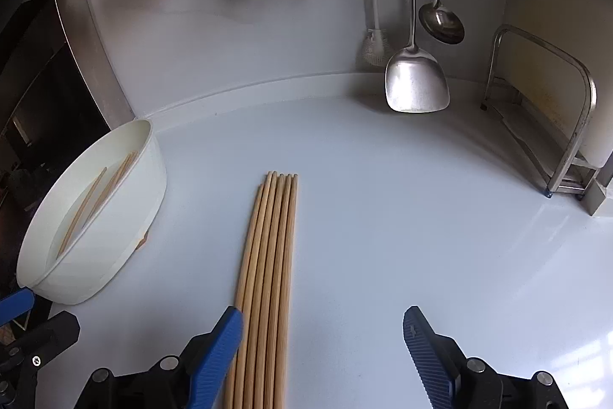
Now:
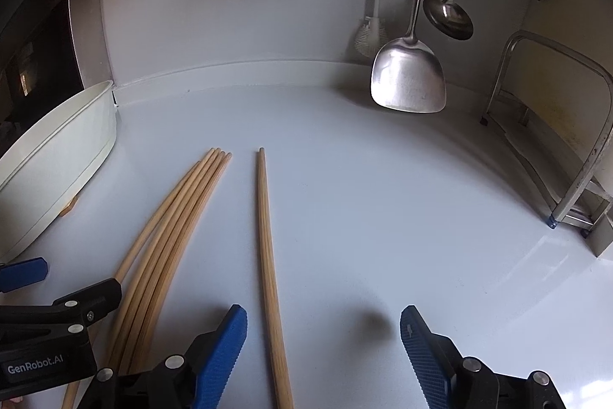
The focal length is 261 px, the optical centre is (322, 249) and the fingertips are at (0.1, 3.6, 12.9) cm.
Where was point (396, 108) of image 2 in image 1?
[408, 111]
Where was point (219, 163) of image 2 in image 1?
[282, 186]
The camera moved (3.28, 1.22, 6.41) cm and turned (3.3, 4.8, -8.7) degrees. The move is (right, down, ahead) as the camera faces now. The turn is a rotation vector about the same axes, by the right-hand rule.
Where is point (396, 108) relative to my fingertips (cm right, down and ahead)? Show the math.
Same point in image 1: (408, 111)
Lens distortion: large, but it mostly cancels out here
With the camera's turn undone = (408, 111) rotated by (-3.3, -4.8, 8.7) degrees = (400, 145)
Disparity in y = 145 - 108 = 37 px
Pixels from centre = 145 - 249 = -104 px
Depth = (focal length * move down - pixels from centre * move ahead) / disparity = (261 * 1.22 - (-104) * 6.41) / 37 = (318.42 - (-666.64)) / 37 = 985.06 / 37 = 26.6 cm
Right of the camera ~ 8.6 cm
Down from the camera ~ -16.5 cm
From the fingertips = (right, down, depth) - fingertips = (8.6, -16.5, 26.6) - (0.1, 3.6, 12.9) = (8.5, -20.1, 13.7) cm
Between the fingers? no
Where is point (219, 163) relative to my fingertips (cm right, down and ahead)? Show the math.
Same point in image 1: (282, 186)
Lens distortion: too large to triangulate
Estimated depth ~ 19.7 cm
Right of the camera ~ -8.6 cm
Down from the camera ~ -7.1 cm
From the fingertips = (right, down, depth) - fingertips = (-8.6, -7.1, 19.7) - (0.1, 3.6, 12.9) = (-8.7, -10.7, 6.8) cm
Between the fingers? no
